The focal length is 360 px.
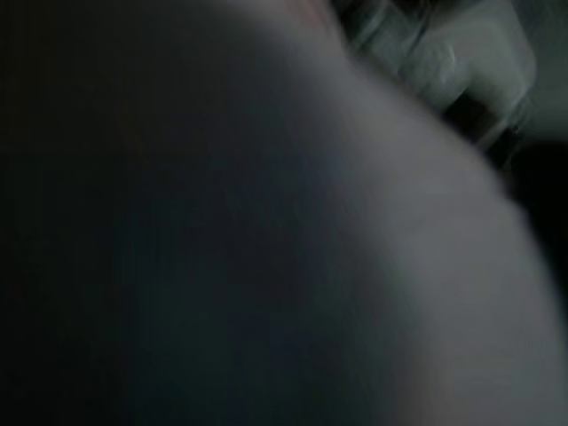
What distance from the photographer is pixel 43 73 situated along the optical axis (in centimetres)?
7.5

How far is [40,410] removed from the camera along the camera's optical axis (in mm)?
90

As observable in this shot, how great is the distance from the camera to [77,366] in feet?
0.318

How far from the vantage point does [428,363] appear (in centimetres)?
10.2

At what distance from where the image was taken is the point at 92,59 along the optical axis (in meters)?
0.076

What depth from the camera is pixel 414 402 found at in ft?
0.281

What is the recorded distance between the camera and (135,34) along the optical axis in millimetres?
80

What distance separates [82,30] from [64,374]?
0.085 meters

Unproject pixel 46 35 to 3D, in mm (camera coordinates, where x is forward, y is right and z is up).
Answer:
(76, -51, 37)

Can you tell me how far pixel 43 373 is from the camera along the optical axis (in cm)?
9.4

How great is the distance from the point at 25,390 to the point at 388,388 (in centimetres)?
8.9

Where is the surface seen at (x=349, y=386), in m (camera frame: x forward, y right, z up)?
(0.078, 0.013, -0.038)

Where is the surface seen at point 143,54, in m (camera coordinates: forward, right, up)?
(0.080, -0.032, 0.035)

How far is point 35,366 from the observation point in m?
0.095

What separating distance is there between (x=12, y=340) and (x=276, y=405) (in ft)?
0.294

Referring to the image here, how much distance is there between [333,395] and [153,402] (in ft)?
0.115
